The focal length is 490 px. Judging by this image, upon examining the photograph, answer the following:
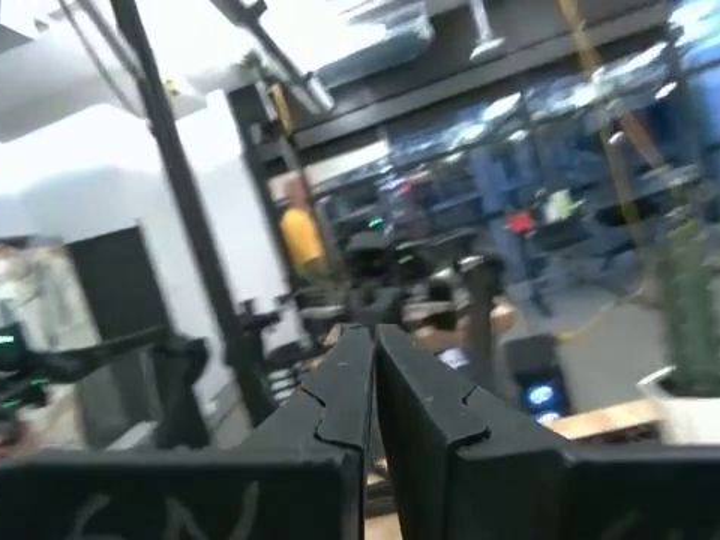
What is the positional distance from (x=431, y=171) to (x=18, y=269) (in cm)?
366.4

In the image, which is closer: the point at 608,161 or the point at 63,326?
the point at 63,326

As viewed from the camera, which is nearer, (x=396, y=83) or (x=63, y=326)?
(x=63, y=326)

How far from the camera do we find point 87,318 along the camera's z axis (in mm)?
3101

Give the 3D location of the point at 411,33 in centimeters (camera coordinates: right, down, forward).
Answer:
(45.8, -210.9, 435.0)

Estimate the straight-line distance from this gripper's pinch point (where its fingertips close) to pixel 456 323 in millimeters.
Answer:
493

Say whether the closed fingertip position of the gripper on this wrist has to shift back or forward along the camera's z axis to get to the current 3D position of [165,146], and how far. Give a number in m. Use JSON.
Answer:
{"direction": "forward", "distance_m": 0.661}

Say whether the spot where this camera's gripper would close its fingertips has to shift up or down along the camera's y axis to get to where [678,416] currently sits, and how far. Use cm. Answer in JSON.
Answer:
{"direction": "down", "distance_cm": 17.1}

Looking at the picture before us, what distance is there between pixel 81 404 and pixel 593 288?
410.3 cm

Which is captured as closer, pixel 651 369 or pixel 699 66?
pixel 651 369

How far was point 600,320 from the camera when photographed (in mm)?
3700

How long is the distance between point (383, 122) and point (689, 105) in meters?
2.82

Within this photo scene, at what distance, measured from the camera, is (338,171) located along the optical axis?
518.5 cm

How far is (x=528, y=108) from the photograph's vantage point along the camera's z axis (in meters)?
4.79

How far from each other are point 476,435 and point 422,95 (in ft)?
17.12

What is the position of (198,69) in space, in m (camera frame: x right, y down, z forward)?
(-1.446, -1.796, 4.277)

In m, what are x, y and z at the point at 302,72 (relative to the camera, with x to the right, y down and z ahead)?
(-0.407, -1.382, 3.385)

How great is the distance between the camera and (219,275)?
2.609 ft

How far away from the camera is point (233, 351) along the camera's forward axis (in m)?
0.80

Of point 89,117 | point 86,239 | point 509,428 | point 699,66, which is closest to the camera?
point 509,428

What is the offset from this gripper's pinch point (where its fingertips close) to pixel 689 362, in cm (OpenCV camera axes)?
(41.8, 10.1, 53.7)

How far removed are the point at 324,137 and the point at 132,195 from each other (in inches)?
85.05

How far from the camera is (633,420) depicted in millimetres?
849

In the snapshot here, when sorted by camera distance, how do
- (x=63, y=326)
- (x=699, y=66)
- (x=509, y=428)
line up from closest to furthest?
1. (x=509, y=428)
2. (x=63, y=326)
3. (x=699, y=66)

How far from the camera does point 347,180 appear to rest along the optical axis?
514.1 cm

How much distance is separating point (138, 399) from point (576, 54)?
4728mm

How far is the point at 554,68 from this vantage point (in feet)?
15.47
